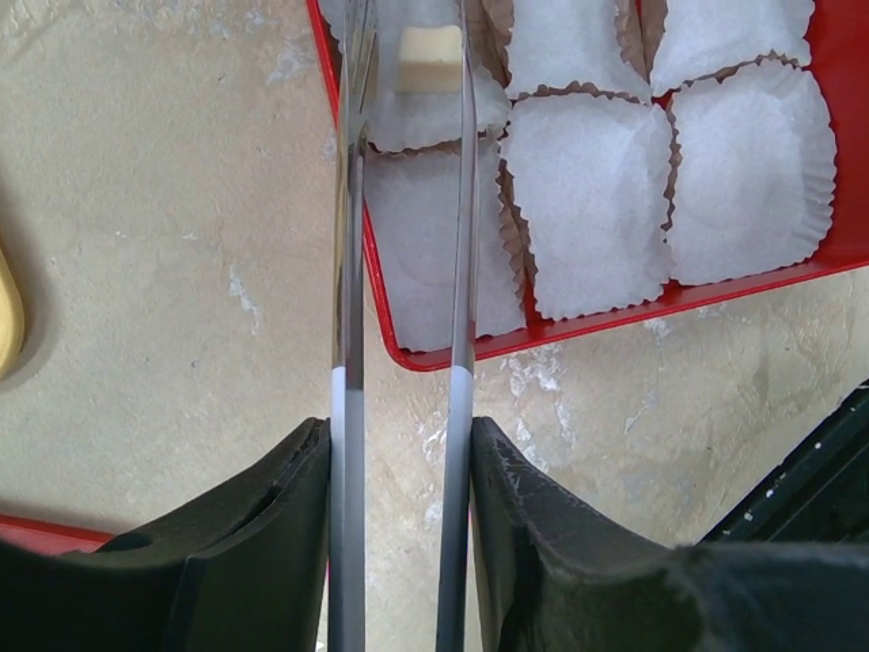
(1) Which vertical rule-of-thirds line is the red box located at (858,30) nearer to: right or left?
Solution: right
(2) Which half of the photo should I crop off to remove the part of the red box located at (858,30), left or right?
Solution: right
